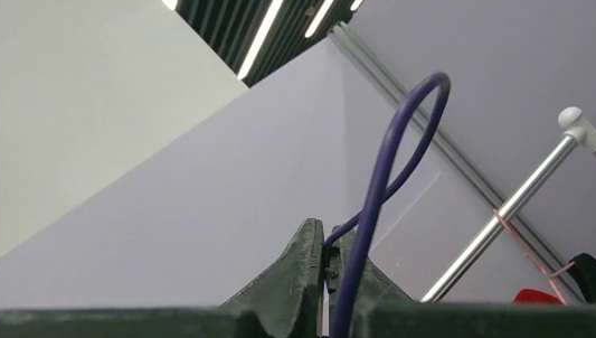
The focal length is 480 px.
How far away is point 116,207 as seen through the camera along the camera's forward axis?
2.386 feet

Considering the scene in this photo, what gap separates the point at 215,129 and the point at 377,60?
14.57 inches

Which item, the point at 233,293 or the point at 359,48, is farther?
the point at 359,48

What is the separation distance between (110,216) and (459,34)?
2.129 ft

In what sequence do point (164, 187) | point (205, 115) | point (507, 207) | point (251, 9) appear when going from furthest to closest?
point (251, 9)
point (205, 115)
point (164, 187)
point (507, 207)

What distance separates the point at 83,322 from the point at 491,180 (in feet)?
3.33

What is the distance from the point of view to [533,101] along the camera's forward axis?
31.89 inches

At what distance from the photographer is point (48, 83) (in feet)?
2.79

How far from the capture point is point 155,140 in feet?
2.86

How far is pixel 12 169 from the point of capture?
77.7cm

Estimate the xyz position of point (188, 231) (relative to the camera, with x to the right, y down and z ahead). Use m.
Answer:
(-0.165, 0.095, 0.748)

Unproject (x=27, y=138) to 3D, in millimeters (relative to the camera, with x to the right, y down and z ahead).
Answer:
(-432, -49, 802)

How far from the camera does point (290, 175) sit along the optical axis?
0.84m

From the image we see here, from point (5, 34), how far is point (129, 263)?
47.7cm

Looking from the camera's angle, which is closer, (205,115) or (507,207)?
(507,207)

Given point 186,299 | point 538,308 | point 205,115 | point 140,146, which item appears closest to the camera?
point 538,308

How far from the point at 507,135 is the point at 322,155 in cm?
35.1

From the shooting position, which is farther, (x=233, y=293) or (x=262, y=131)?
(x=262, y=131)

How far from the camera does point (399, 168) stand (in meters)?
0.92

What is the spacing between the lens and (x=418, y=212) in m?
0.90

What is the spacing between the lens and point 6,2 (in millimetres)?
884

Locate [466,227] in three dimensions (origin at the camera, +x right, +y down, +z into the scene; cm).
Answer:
(33.1, 11.5, 92.2)

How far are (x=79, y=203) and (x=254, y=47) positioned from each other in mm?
3594
